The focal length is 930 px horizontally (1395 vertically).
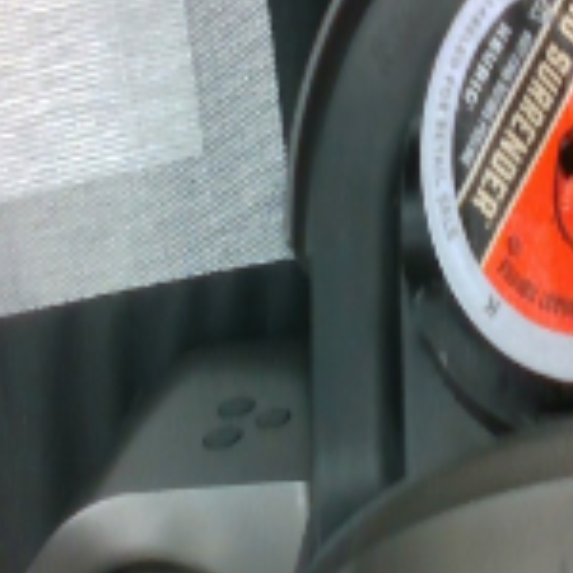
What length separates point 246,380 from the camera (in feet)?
1.40

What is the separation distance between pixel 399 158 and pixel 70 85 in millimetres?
331

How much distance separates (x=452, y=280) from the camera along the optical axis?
15.8cm

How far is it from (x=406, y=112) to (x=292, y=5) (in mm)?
276

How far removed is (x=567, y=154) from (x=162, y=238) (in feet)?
1.13

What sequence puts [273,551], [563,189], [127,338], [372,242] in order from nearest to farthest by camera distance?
1. [563,189]
2. [372,242]
3. [273,551]
4. [127,338]

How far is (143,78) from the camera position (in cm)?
46.7

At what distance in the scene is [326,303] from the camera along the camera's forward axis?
0.17 metres

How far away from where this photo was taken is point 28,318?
505mm

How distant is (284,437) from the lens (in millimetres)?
371

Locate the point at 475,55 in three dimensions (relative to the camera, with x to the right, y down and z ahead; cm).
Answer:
(3.2, -2.6, 16.1)

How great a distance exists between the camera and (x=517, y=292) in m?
0.15

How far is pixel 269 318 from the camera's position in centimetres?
47.2

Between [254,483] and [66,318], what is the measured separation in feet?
0.62

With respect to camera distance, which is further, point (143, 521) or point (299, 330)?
point (299, 330)

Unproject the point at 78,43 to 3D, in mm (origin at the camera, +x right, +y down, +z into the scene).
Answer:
(-103, -80, 470)

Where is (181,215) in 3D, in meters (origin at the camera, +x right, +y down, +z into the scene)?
(-0.053, -0.024, 0.476)

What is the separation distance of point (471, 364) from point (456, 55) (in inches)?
1.40

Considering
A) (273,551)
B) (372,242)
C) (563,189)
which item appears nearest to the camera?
(563,189)

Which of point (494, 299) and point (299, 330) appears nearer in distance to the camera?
point (494, 299)

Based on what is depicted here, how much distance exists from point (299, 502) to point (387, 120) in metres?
0.18

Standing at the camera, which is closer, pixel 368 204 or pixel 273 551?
pixel 368 204

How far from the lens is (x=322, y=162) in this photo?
7.16 inches
